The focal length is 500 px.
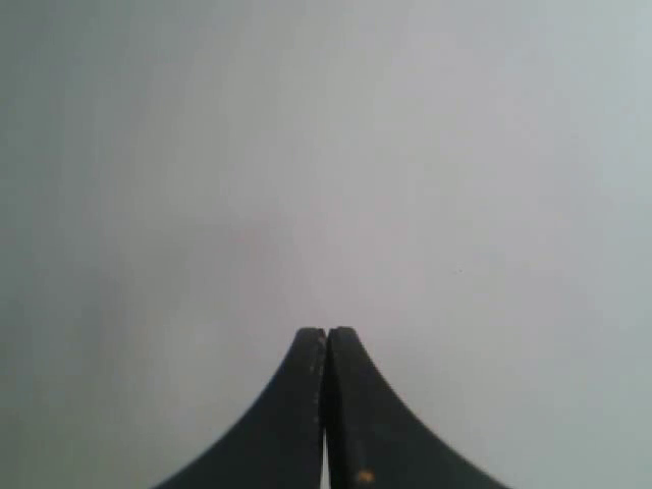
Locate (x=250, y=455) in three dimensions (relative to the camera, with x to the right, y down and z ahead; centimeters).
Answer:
(-1.0, 3.1, 6.7)

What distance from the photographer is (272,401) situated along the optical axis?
0.083 m

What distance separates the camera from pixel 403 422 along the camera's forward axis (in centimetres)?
7.8

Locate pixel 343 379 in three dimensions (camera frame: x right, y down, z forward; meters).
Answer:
(0.003, 0.028, 0.090)

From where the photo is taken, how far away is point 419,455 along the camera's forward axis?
68mm

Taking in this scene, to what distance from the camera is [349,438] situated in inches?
2.85

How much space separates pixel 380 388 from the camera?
3.49 inches

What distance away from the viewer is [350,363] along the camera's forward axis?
9.6 cm

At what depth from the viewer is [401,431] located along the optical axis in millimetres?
75

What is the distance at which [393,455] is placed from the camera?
0.223 feet

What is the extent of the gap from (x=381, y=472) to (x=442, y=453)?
0.034 ft

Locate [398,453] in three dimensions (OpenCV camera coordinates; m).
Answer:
(0.010, 0.031, 0.068)

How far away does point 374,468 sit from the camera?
0.211 ft
